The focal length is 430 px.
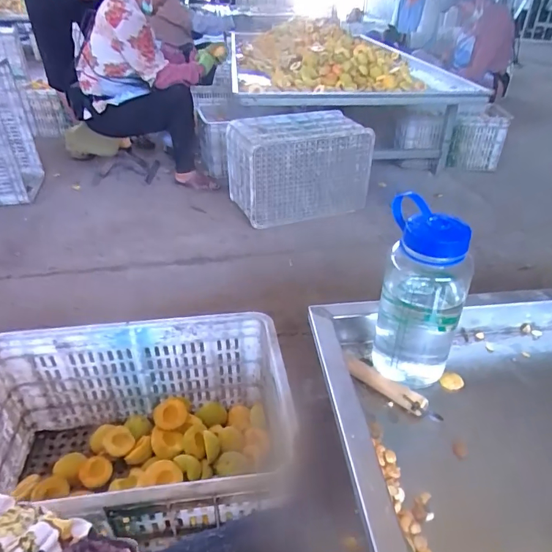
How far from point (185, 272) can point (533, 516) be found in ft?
4.119

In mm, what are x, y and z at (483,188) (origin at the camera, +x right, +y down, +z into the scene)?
(911, -382, 1890)

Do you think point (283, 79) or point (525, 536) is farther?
point (283, 79)

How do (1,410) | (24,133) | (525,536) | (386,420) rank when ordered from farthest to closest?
1. (24,133)
2. (1,410)
3. (386,420)
4. (525,536)

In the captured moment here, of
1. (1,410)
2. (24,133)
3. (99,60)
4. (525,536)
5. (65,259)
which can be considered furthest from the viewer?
(24,133)

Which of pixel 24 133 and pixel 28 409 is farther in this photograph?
pixel 24 133

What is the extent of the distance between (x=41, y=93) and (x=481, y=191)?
7.526 ft

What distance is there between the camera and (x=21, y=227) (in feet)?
5.966

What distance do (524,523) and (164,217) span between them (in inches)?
62.77

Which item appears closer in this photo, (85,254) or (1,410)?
(1,410)

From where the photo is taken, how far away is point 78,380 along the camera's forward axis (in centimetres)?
86.6

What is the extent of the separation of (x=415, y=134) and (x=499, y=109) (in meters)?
0.704

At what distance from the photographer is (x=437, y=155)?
2061 mm

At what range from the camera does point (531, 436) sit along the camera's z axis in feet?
1.527

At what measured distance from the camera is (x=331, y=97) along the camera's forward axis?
65.98 inches

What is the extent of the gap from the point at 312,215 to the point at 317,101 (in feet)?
1.442

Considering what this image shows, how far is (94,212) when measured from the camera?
1841 millimetres

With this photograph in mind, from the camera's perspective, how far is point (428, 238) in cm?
43.6

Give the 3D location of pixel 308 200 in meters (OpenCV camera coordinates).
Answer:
(0.129, -0.296, 1.698)

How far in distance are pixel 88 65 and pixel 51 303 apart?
101.1cm

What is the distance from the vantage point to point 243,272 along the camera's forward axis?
60.35 inches

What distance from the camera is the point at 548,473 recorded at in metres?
0.436

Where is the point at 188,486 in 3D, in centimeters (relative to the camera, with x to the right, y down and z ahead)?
(-11.2, 27.1, 55.4)
